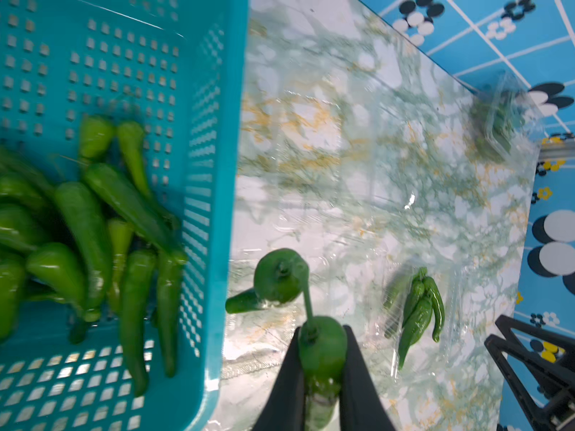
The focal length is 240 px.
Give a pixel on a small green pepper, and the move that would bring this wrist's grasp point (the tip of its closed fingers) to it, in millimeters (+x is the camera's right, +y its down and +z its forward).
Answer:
[323, 347], offset (-1, -9, -23)

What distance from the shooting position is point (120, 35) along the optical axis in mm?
238

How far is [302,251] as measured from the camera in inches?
12.92

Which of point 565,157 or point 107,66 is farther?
point 565,157

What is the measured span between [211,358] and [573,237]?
0.831 meters

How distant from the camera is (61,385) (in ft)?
0.715

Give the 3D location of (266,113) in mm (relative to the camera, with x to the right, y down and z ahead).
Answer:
(-23, -117, 295)

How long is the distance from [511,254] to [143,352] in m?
0.781

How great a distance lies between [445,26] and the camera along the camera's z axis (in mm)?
337

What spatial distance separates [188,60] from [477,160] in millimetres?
556

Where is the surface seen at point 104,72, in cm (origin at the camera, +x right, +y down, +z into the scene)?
(-16.4, -12.2, 23.7)

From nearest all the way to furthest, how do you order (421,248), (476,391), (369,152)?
(369,152)
(421,248)
(476,391)

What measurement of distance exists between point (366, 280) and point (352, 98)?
0.262m

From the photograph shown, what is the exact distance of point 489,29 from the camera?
323 mm

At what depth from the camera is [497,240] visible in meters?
0.530

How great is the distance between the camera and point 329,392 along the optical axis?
72mm

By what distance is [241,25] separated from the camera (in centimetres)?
18.0

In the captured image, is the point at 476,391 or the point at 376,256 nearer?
the point at 376,256
